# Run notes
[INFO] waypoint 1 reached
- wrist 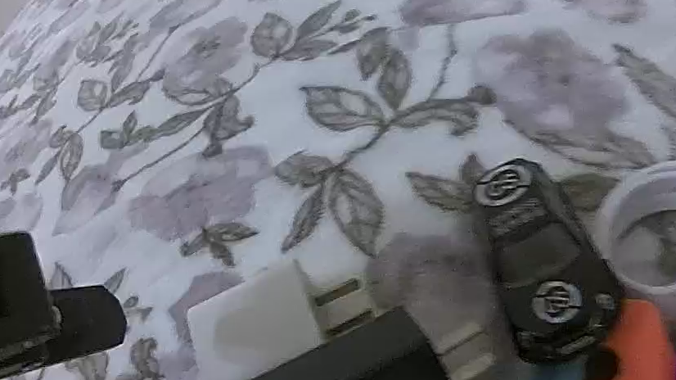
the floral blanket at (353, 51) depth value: 24.1 centimeters
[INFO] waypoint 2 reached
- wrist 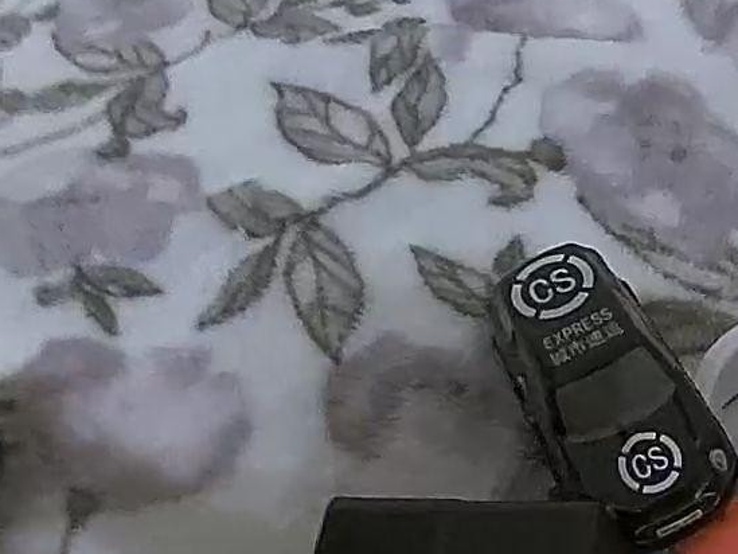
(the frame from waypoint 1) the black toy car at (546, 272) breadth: 2.9 centimeters
